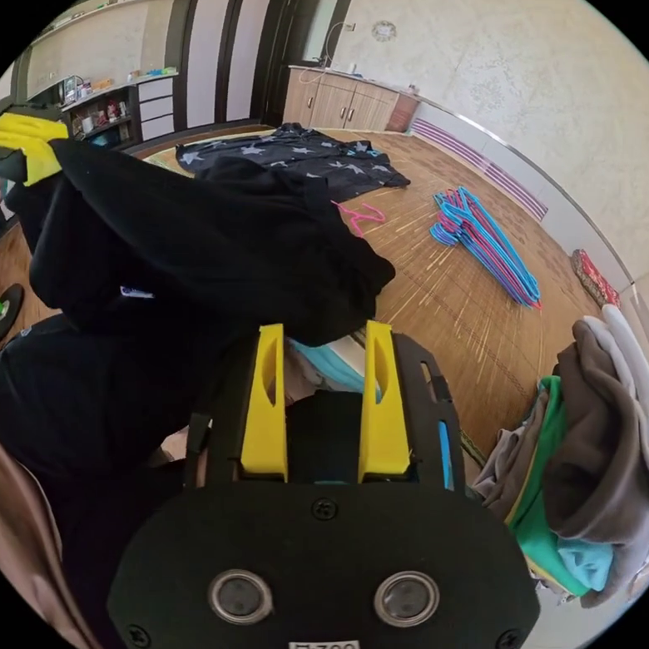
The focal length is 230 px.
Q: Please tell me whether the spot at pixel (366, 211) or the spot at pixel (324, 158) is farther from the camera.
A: spot at pixel (324, 158)
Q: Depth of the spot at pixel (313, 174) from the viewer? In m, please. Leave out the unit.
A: 0.539
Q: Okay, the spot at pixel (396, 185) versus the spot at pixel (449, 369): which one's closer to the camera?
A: spot at pixel (449, 369)
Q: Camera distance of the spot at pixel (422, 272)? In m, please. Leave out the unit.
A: 0.416
